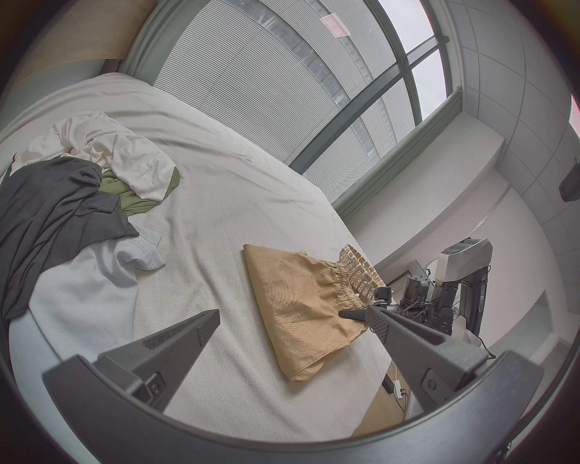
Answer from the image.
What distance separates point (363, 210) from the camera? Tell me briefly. Around 199.0 cm.
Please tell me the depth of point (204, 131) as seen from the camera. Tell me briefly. Close to 54.6 cm.
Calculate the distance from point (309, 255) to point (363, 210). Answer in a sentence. I'd say 180.3 cm.
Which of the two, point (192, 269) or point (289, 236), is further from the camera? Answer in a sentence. Point (289, 236) is more distant.
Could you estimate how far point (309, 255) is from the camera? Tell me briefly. Looks like 49.7 cm.
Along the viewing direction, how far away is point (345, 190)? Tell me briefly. 184.8 cm from the camera.
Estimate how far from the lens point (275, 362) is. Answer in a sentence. Point (275, 362) sits about 20.3 cm away.
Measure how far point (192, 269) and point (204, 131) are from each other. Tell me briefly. Looks like 62.5 cm.
